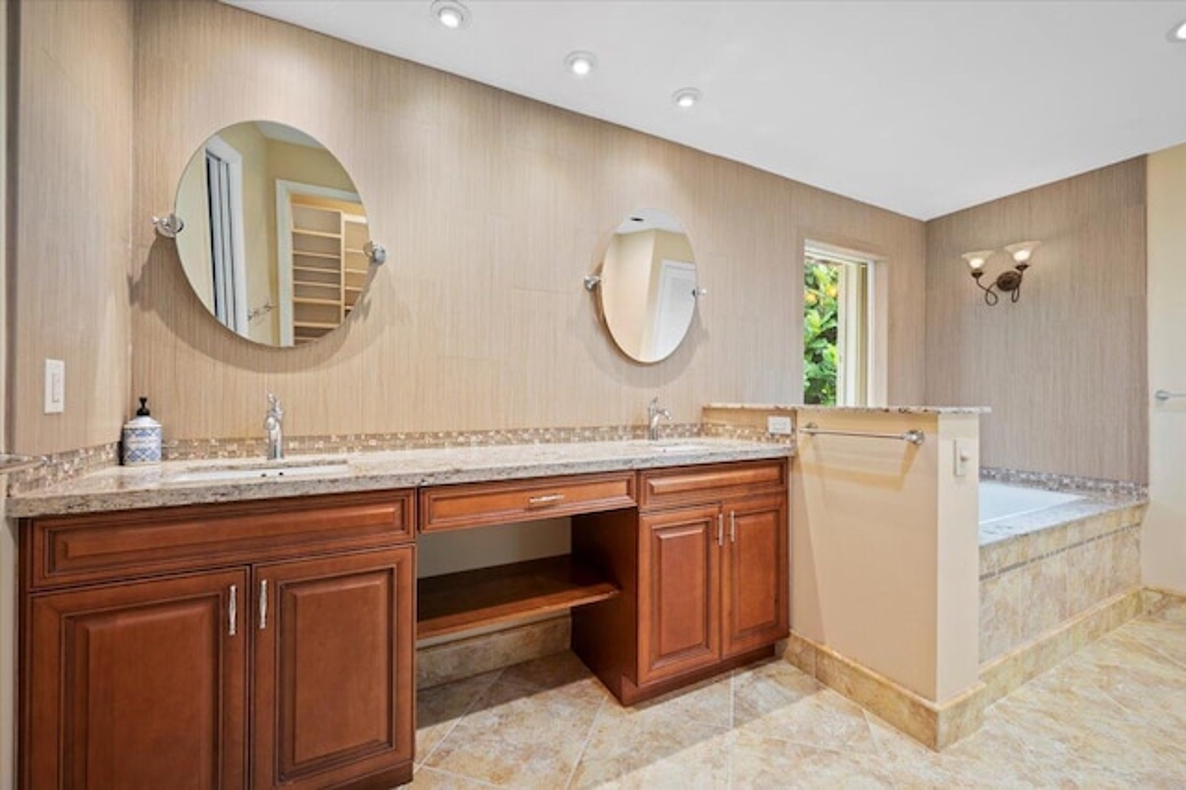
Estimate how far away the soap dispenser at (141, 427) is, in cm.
157.5
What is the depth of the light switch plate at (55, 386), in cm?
120.3
